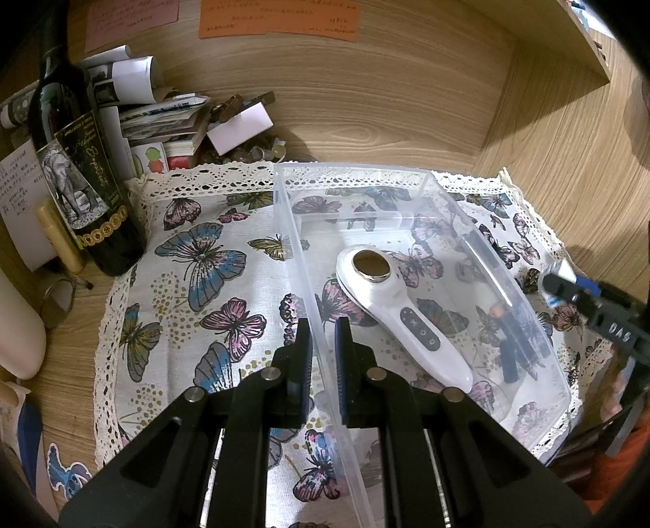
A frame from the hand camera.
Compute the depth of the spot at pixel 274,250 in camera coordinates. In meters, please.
~0.233 meters.
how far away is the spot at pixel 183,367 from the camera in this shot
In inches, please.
~5.8 inches.
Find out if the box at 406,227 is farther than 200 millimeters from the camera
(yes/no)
Yes.
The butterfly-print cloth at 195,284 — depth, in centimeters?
~19.5 centimeters.
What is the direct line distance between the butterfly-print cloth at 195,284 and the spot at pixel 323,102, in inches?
~11.6 inches.
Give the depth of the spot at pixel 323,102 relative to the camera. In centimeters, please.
~30.8 centimeters.
